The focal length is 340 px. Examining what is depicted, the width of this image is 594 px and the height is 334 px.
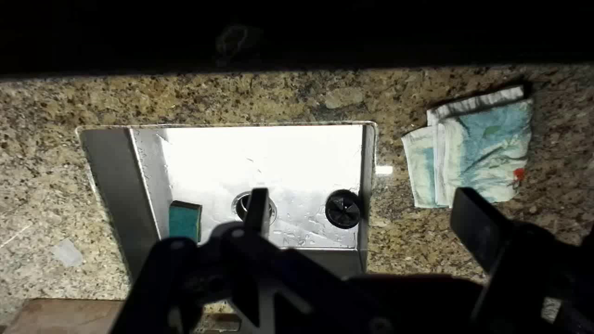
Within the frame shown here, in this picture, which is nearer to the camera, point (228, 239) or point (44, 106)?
point (228, 239)

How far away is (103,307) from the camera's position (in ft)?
2.542

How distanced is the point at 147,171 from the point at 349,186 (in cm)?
45.4

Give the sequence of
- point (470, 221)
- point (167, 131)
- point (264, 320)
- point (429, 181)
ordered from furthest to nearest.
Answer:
point (167, 131)
point (429, 181)
point (470, 221)
point (264, 320)

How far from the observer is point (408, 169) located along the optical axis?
0.586 metres

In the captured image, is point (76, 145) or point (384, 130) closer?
point (384, 130)

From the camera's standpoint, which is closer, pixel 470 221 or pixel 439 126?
pixel 470 221

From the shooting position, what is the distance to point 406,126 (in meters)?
0.558

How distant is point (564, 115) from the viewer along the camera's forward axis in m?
0.526

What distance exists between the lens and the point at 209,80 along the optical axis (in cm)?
55.1

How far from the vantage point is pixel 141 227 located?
2.611ft

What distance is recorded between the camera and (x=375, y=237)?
2.168ft

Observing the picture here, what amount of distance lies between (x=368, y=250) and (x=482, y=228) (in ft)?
1.846

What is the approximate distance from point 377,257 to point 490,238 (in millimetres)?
579

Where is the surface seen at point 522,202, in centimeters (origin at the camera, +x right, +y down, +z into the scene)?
(39.4, 6.2, 60.0)

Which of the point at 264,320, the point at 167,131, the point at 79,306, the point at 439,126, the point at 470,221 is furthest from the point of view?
the point at 79,306

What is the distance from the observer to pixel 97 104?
0.583 metres

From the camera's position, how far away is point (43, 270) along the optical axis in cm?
76.5

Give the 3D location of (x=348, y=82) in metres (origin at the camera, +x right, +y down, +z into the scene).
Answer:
(0.078, -0.134, 0.535)

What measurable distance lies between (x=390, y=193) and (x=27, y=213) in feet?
2.389

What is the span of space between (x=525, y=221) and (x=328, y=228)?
39.2 centimetres

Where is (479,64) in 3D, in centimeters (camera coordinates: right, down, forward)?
(27.1, -15.6, 51.2)

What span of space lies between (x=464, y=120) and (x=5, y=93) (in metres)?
0.762
